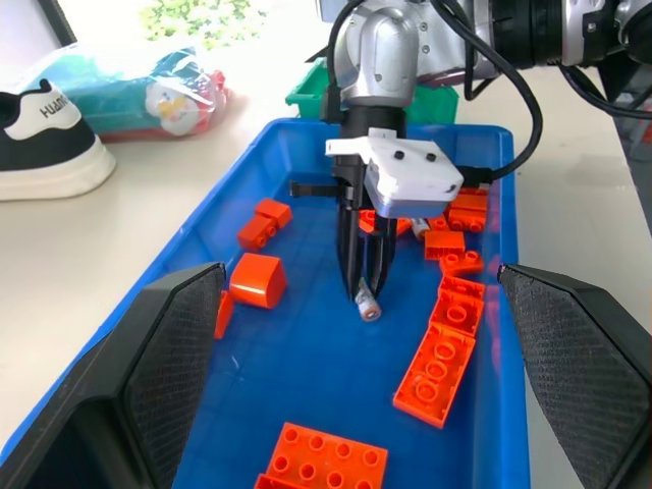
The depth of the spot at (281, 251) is 13.4 in.
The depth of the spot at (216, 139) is 20.7 in.
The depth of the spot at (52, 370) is 11.2 in.
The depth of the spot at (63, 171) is 17.4 in.
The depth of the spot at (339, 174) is 10.3 in.
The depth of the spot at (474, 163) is 14.3 in.
